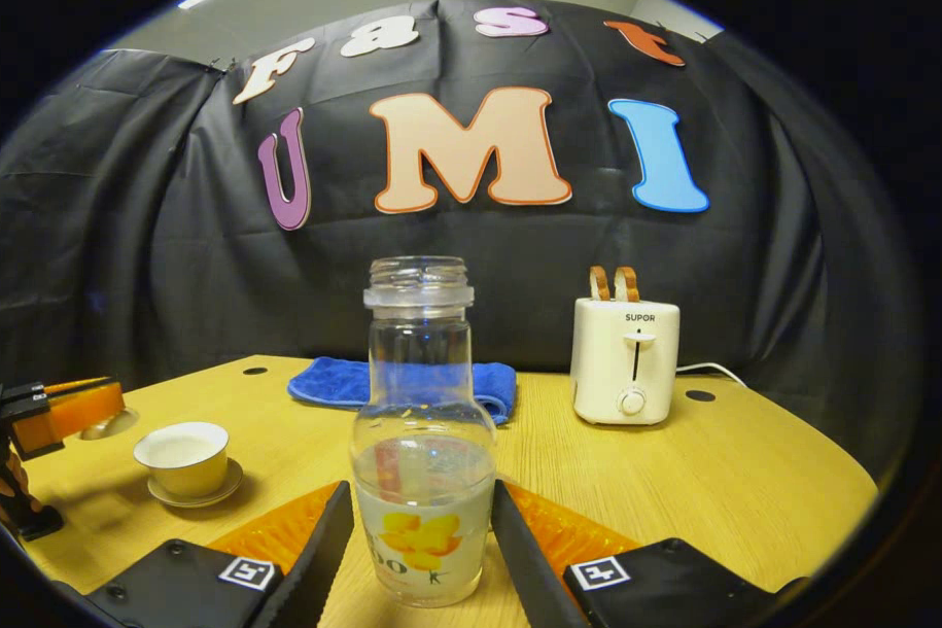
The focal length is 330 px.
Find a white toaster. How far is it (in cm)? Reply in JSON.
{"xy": [628, 333], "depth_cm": 30.6}
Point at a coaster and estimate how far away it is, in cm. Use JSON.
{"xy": [235, 474], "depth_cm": 22.6}
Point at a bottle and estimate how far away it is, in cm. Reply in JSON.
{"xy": [422, 432], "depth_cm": 10.7}
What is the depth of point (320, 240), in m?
0.63
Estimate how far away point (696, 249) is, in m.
0.40
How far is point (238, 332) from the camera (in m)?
0.76
